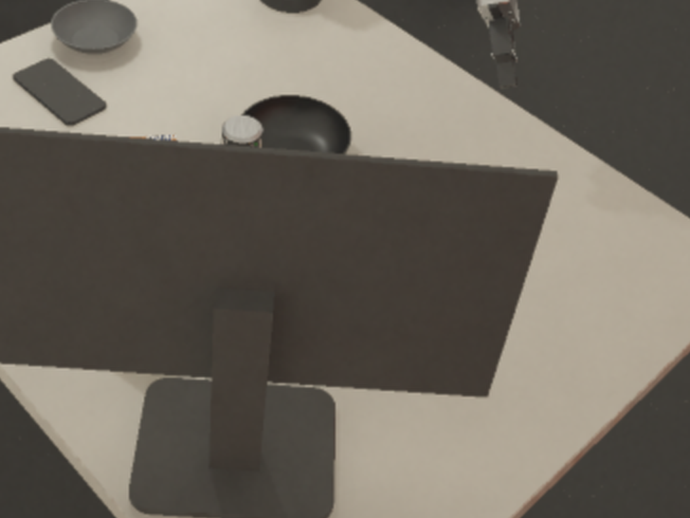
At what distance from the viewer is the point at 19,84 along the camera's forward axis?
5.213ft

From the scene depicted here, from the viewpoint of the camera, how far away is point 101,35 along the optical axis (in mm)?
1693

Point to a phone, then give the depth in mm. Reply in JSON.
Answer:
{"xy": [59, 92], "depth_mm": 1583}

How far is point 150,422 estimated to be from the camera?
1.220 m

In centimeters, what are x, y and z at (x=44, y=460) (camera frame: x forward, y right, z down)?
(191.6, -52.8, 35.0)

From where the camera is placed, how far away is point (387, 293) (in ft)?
3.324

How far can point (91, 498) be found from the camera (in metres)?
1.878

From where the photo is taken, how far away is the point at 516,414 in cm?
129.1

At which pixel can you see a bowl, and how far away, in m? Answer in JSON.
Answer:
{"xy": [93, 25], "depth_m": 1.707}

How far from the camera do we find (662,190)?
255.5 cm

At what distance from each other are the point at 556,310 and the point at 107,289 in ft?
2.084

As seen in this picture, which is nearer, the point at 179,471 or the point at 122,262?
the point at 122,262

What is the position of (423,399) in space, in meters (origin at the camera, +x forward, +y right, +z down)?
(1.291, 0.092, 0.164)

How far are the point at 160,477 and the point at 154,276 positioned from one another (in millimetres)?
281

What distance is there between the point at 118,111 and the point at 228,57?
0.215 m

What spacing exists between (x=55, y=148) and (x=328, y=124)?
2.400ft

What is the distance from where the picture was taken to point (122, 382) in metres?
1.263

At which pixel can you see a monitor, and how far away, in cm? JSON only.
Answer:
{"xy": [241, 293], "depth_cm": 100.6}
